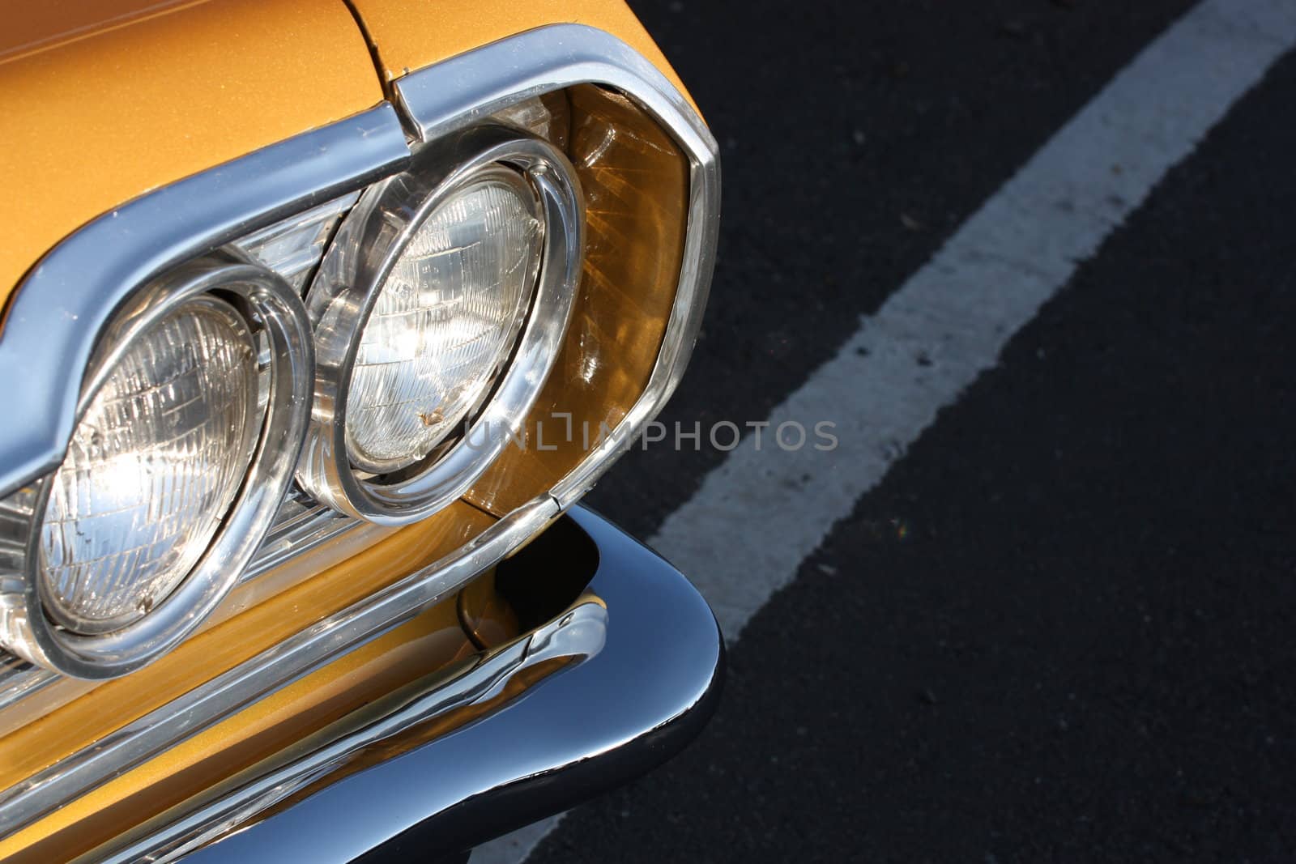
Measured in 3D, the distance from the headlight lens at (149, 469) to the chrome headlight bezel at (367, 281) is 0.11 m.
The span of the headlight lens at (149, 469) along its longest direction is 0.13 m.
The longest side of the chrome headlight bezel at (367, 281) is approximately 0.17 m.
